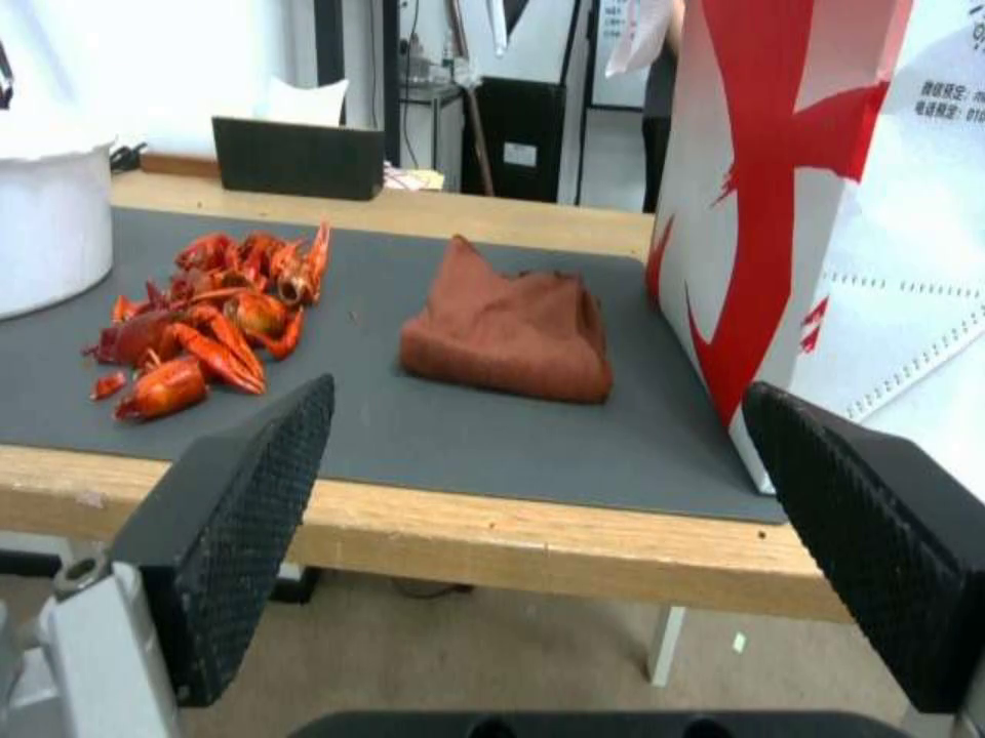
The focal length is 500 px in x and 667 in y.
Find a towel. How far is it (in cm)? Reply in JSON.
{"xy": [508, 333], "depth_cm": 37.5}
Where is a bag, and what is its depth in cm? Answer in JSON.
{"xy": [811, 206], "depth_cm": 24.8}
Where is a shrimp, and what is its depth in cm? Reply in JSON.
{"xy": [206, 318], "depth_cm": 33.5}
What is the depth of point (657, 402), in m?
0.35
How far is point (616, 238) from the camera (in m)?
0.68
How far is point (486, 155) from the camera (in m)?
2.66
